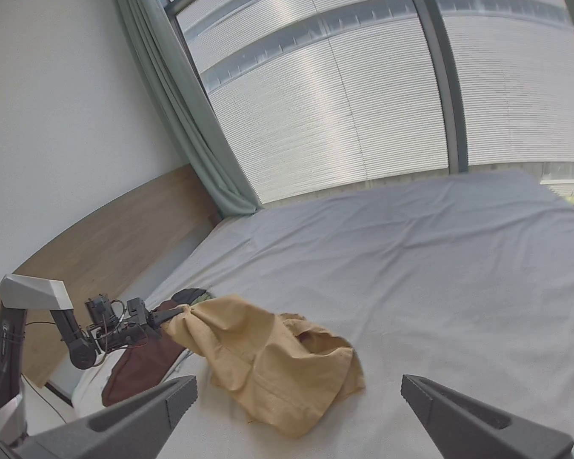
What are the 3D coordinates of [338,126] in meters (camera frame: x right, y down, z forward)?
(0.294, -0.615, 1.256)

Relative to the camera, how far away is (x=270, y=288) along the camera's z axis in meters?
0.682

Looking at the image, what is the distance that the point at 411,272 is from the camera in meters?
0.520

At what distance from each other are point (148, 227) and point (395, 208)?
49.31 inches

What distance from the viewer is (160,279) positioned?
1.127 meters

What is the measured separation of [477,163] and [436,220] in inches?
27.92

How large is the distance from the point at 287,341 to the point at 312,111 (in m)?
1.292

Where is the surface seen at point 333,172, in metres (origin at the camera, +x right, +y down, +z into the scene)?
(0.292, -0.366, 1.382)

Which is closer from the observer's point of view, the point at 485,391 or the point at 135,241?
the point at 485,391

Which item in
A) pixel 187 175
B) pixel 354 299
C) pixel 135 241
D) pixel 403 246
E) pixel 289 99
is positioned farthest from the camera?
pixel 187 175

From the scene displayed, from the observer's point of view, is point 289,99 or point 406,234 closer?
point 406,234

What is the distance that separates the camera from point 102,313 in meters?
0.366

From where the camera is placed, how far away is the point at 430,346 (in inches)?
12.71

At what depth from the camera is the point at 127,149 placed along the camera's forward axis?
1132 mm

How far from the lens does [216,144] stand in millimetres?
1362

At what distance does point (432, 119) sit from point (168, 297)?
5.416ft

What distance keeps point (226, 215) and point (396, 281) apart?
4.337ft

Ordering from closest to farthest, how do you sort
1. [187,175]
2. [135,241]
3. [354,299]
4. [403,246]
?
[354,299]
[403,246]
[135,241]
[187,175]

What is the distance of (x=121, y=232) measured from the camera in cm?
98.2

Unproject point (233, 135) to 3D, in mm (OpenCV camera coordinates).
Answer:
(-356, -636, 1440)

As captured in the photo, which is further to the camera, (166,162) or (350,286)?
(166,162)

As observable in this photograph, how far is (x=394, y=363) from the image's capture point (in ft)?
1.066

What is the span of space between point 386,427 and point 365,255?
48.9 cm
